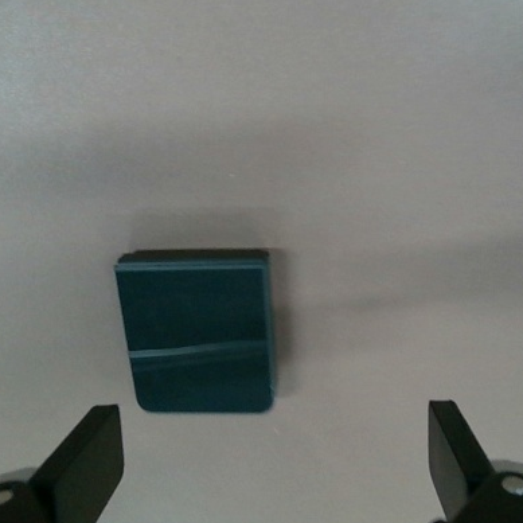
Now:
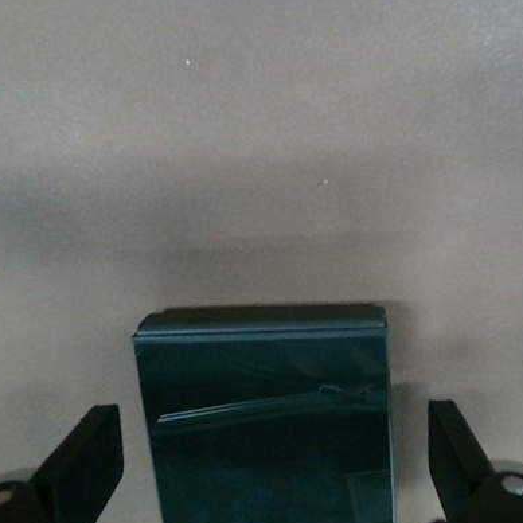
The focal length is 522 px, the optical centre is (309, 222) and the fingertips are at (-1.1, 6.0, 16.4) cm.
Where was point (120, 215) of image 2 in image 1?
[101, 173]
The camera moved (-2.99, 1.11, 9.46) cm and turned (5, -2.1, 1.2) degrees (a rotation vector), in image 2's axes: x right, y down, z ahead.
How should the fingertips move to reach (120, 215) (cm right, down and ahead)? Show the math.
In image 1: (101, 173)
Lens distortion: small
Corrected for the turn = (101, 173) rotated by (-5, 2.1, -1.2) degrees = (123, 223)
Disparity in y = 223 - 215 = 8 px, too small to triangulate
Depth ~ 15.1 cm
Right of the camera = (x - centre x) * depth / focal length = (120 - 309) * 15.1 / 522 = -5.5 cm
Down from the camera = (y - centre y) * depth / focal length = (215 - 222) * 15.1 / 522 = -0.2 cm
From the fingertips = (right, down, depth) - fingertips = (-5.5, -0.2, 15.1) - (-1.1, 6.0, 16.4) = (-4.4, -6.2, -1.3) cm
If I closed now, would that point be between the fingertips? no
